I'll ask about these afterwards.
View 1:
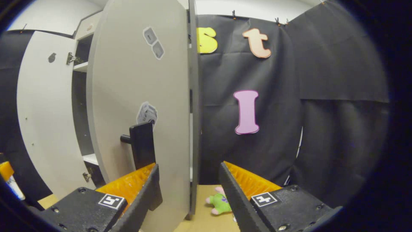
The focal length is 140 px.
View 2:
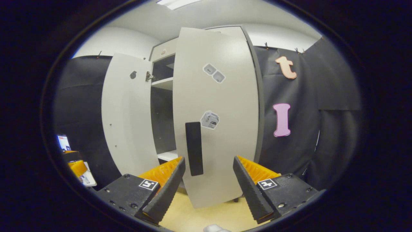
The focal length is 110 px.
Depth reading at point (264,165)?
77.0 cm.
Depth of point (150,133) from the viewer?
46.7 cm.
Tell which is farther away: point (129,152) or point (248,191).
Point (129,152).
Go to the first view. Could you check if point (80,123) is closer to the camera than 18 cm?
No.
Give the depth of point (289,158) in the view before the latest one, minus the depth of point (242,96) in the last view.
58.0 cm.
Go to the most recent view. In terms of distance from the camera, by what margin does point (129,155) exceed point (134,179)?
26.2 cm.
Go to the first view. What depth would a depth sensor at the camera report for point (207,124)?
91.1 cm.
